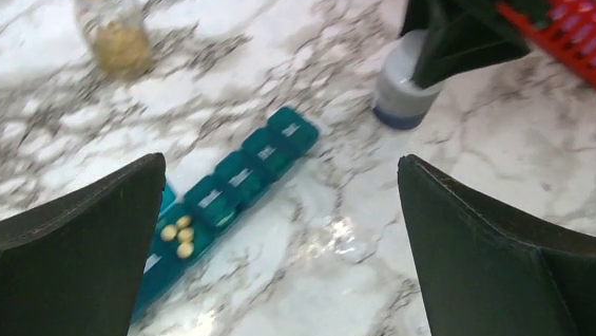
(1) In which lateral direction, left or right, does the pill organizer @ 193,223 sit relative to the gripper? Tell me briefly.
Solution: Left, that's it.
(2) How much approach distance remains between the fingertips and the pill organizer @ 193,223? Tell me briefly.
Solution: 5.0cm.
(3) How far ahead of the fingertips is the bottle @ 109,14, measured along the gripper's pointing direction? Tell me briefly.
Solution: Something like 17.4cm.
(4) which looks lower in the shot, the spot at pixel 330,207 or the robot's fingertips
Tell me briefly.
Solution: In the shot, the spot at pixel 330,207 appears lower than the robot's fingertips.
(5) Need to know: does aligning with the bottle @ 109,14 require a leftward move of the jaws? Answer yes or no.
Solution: yes
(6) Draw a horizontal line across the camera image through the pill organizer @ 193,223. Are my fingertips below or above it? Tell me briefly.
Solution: The fingertips appear above the pill organizer @ 193,223 in the camera image.
